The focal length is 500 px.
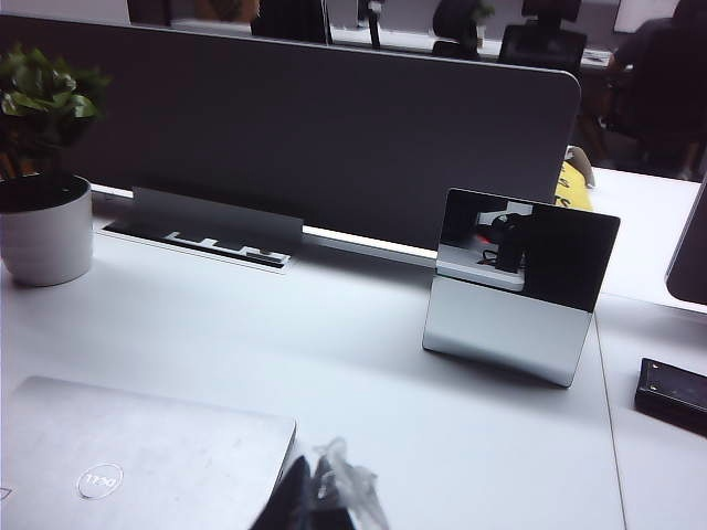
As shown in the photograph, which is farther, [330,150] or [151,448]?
[330,150]

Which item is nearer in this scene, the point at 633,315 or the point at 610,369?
the point at 610,369

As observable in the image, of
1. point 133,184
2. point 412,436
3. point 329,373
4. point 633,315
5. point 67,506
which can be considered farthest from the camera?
point 133,184

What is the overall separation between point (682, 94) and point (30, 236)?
11.668 ft

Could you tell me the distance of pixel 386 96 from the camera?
2.646ft

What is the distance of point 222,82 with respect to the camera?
0.879 meters

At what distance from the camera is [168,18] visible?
442.8 cm

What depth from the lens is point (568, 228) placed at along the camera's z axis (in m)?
0.585

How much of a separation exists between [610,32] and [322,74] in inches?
162.24

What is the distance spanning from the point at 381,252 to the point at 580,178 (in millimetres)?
626

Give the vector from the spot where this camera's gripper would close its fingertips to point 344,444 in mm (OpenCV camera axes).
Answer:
(-9, 163, 460)

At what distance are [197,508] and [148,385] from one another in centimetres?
20.1

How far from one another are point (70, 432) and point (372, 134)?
60.1 centimetres

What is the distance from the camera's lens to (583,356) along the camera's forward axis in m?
0.717

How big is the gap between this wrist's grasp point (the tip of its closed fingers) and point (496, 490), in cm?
48.9

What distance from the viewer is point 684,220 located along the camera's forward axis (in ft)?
3.804

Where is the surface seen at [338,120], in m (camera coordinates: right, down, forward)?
(-0.036, -0.241, 0.851)

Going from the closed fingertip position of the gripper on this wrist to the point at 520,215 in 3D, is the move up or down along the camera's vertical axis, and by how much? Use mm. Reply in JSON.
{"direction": "up", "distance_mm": 94}

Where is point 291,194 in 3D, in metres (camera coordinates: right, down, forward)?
(-0.131, -0.130, 0.954)

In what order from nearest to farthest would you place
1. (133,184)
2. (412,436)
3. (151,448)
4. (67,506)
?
(67,506)
(151,448)
(412,436)
(133,184)

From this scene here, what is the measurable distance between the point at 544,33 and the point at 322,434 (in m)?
3.308

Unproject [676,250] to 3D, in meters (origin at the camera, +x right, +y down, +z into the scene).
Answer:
(0.501, -0.021, 0.799)

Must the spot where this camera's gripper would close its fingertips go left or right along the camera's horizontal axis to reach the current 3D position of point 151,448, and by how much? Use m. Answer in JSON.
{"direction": "left", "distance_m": 0.204}

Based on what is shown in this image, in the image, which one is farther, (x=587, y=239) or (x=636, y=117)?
(x=636, y=117)

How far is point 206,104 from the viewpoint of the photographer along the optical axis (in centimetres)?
91.1

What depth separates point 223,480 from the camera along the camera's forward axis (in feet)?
1.609

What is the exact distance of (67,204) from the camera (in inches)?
29.08
